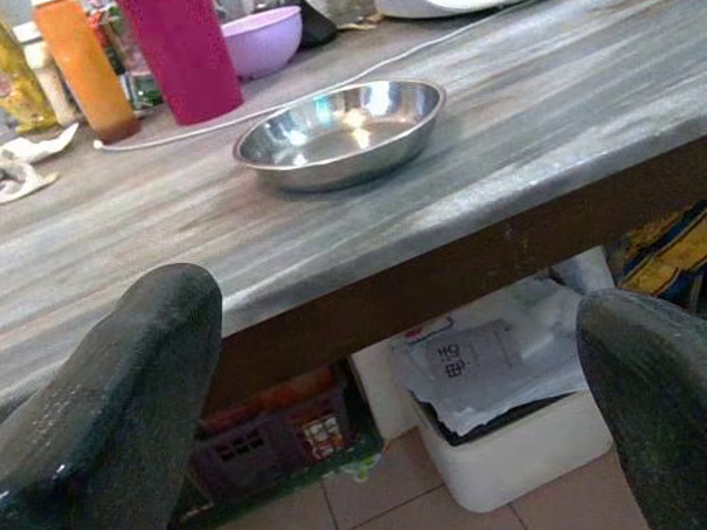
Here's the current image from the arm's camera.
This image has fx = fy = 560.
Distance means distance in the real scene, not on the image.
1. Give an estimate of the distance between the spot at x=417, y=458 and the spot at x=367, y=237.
81.0 cm
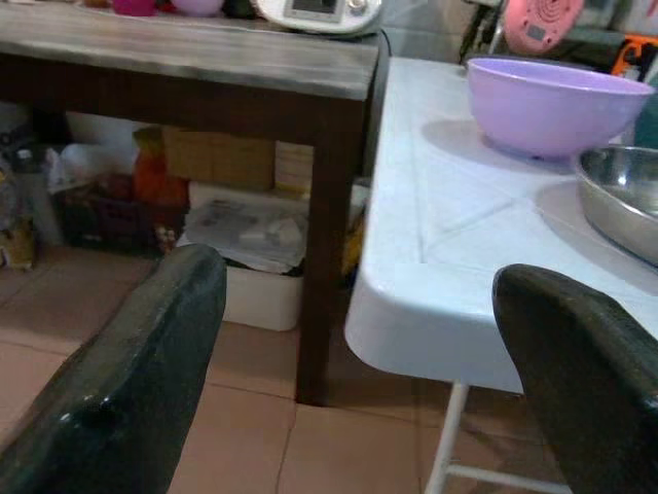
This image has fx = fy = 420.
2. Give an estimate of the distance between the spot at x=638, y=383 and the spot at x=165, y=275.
8.0 cm
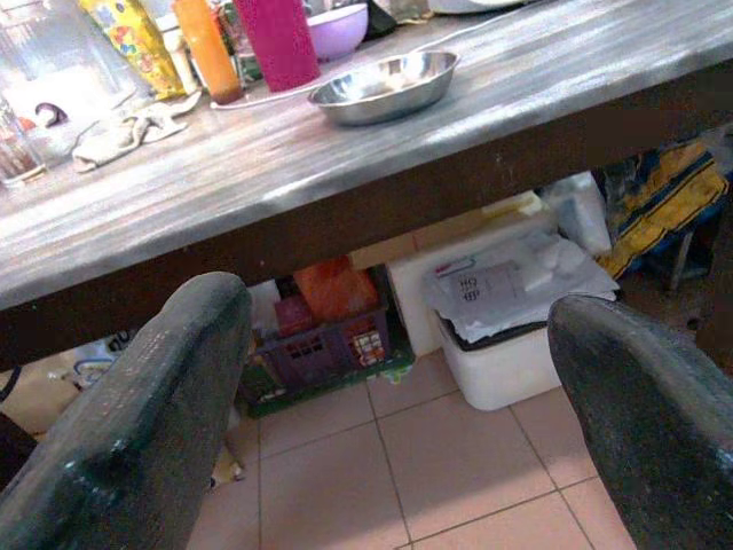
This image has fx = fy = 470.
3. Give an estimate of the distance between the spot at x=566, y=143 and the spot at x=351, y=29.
48.3 cm
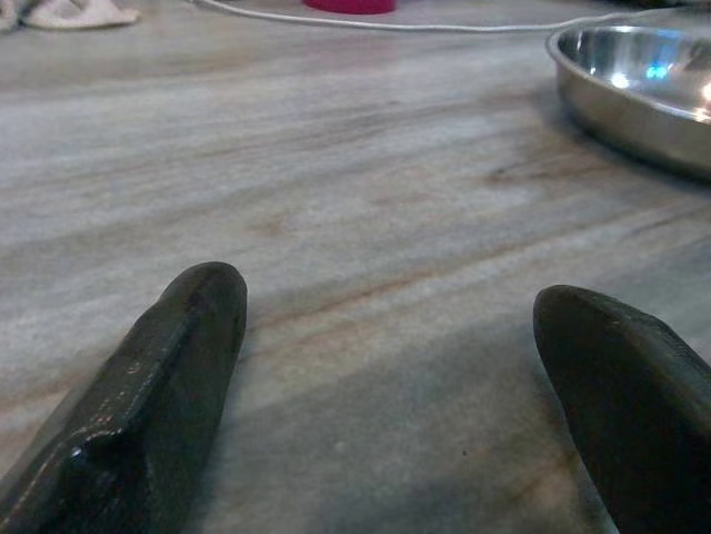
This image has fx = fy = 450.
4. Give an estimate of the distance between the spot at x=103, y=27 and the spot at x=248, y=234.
23.5 cm
